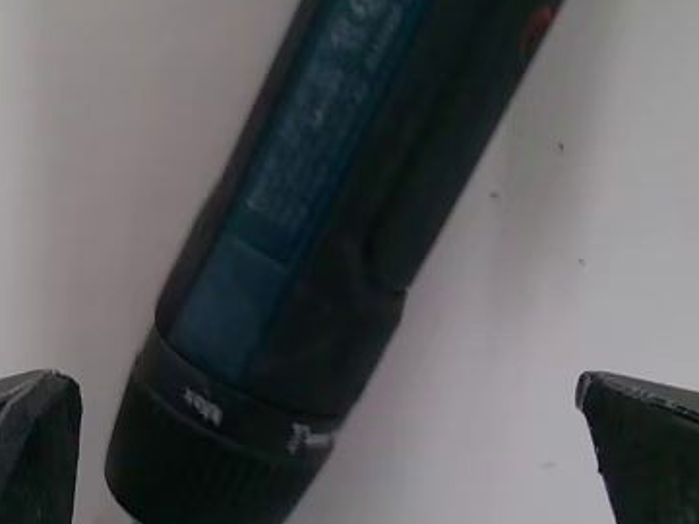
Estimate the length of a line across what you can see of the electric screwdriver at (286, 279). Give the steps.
True size ≈ 3.7 cm
Edge pixels: (192, 229), (390, 335)
Size in the image = √((390 - 192)² + (335 - 229)²) = 225 px
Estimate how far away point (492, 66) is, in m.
0.107
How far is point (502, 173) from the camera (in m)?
0.133
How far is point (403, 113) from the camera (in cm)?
10.6
